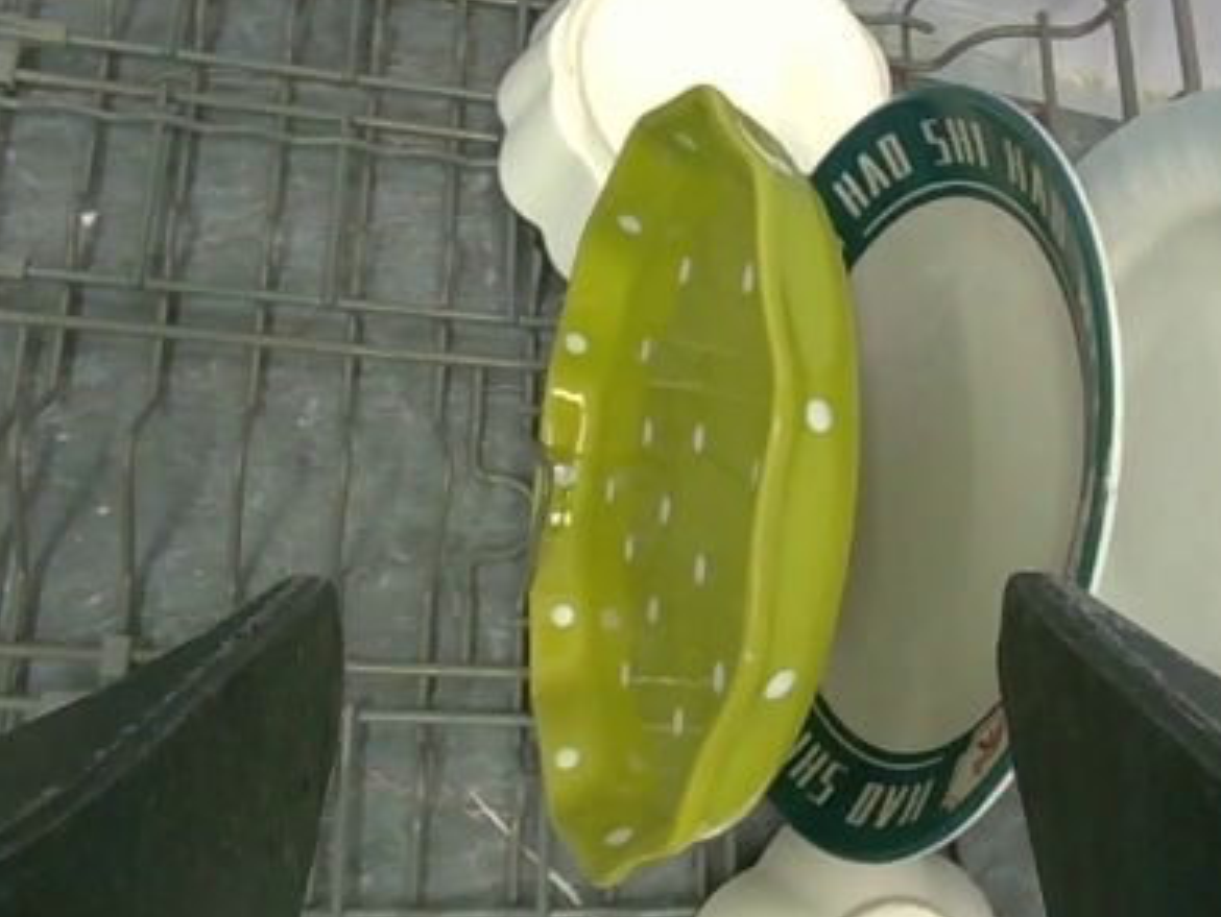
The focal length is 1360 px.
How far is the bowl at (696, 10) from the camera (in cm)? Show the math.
True span ≈ 12.8 cm
Edge pixels: (498, 156), (842, 0)
Span in pixels = sqrt((842 - 498)^2 + (156 - 0)^2) = 378 px
Depth = focal length * true span / span in pixels = 1360 * 12.8 / 378 = 46.1 cm
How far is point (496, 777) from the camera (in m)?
0.408
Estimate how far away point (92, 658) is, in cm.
38.5
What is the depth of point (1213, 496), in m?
0.391
